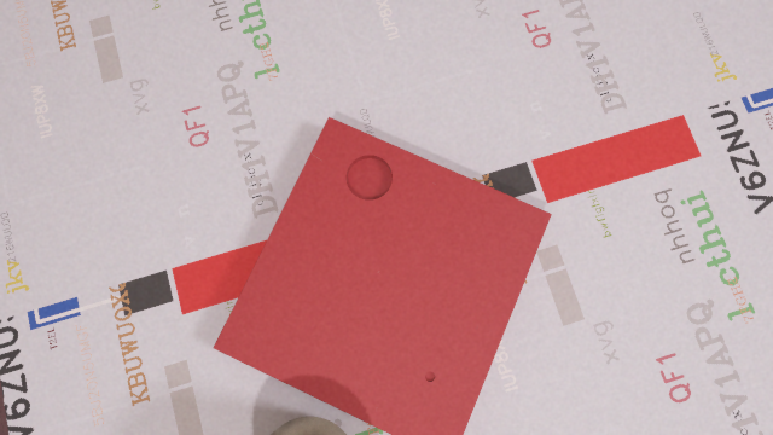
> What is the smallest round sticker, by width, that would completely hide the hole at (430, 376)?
0.6 centimetres.
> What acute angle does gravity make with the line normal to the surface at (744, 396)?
0 degrees.
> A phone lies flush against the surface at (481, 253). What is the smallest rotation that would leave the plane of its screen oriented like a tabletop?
0 degrees.
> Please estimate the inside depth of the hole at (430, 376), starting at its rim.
0.3 centimetres.
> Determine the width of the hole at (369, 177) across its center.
3.1 centimetres.
